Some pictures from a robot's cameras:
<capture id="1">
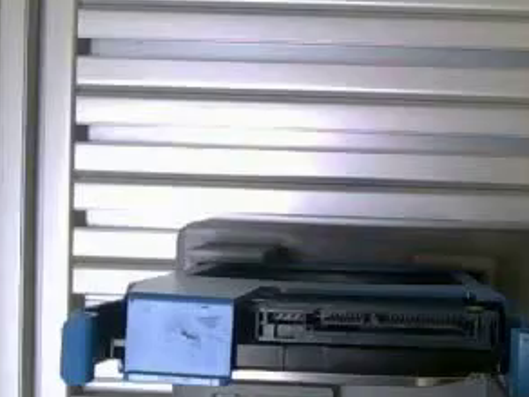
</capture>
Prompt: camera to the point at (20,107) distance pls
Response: roughly 35.4 cm

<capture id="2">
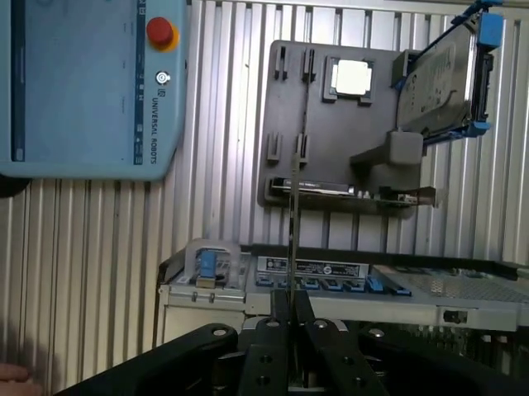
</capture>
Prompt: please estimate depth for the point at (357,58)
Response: roughly 42.2 cm

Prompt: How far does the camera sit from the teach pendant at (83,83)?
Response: roughly 39.4 cm

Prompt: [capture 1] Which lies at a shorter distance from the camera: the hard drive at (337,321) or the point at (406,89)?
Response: the hard drive at (337,321)

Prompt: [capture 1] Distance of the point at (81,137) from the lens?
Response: roughly 35.3 cm

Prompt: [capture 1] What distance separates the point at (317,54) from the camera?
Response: roughly 33.1 cm

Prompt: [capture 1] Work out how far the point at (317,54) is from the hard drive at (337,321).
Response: roughly 18.4 cm

